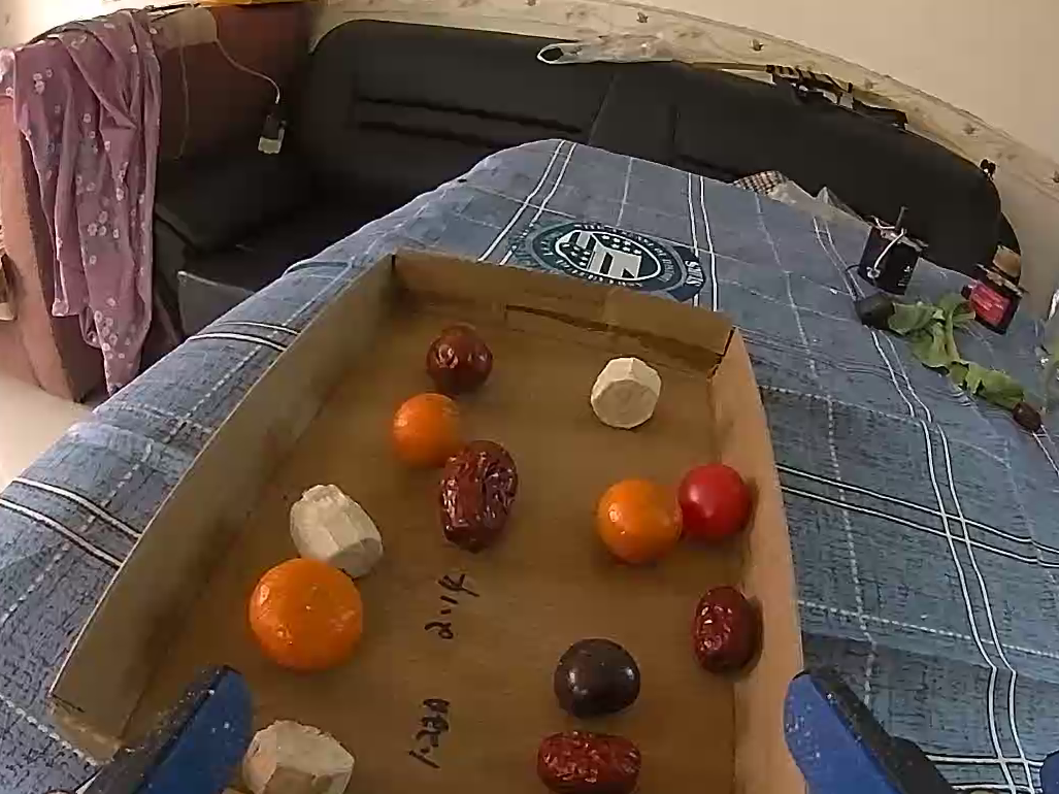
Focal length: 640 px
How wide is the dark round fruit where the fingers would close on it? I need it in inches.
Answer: 1.1
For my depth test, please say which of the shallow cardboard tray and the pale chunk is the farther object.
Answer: shallow cardboard tray
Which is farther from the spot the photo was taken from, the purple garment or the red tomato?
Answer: purple garment
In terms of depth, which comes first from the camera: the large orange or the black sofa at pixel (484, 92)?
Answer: large orange
